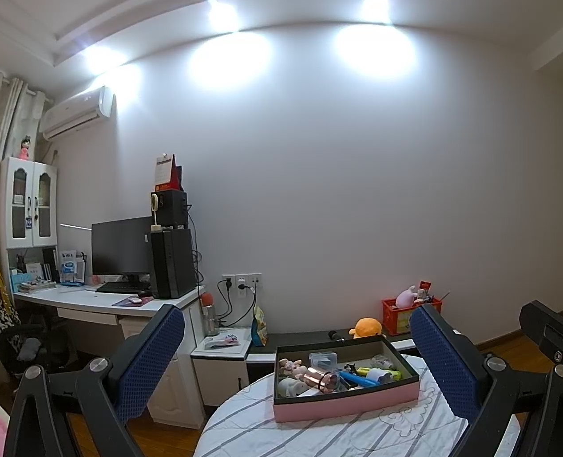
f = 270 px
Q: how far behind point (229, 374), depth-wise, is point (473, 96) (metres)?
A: 0.28
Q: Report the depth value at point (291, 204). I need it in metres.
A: 1.64
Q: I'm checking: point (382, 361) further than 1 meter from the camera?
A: No.
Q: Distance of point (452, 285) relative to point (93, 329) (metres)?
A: 2.82
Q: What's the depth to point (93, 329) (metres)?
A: 1.82
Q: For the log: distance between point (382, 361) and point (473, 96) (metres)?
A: 2.07
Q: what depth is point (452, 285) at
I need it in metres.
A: 1.56
